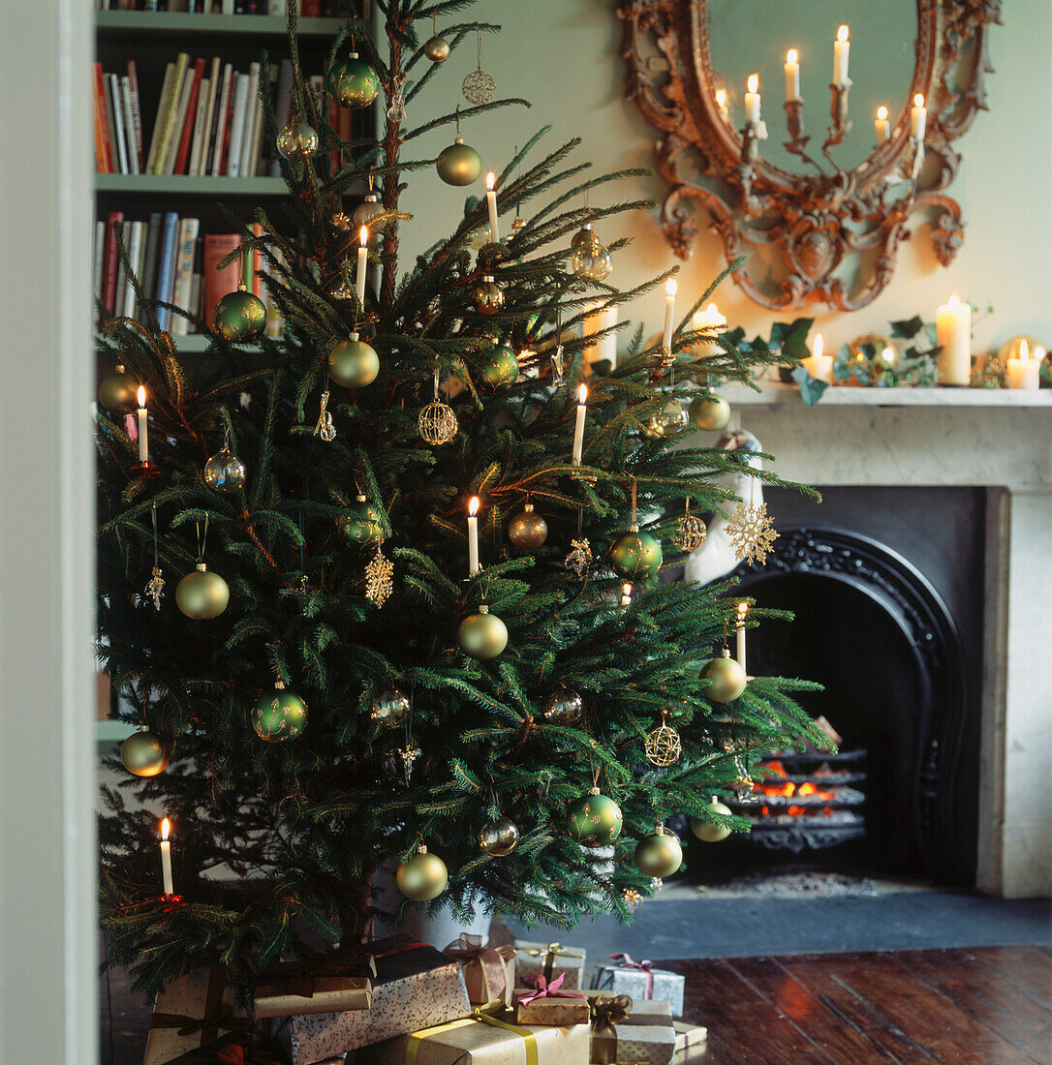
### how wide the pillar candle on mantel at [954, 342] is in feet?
Approximately 0.2 ft

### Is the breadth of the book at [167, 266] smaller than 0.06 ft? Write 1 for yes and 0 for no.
0

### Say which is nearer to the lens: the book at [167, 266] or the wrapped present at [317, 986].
The wrapped present

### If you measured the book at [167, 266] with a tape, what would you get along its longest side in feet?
Approximately 0.7 ft

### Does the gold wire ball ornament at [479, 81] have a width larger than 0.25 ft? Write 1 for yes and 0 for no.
0

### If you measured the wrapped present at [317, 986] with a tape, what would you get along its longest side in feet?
Approximately 0.5 ft

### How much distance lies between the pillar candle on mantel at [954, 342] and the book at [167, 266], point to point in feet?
Approximately 4.9 ft

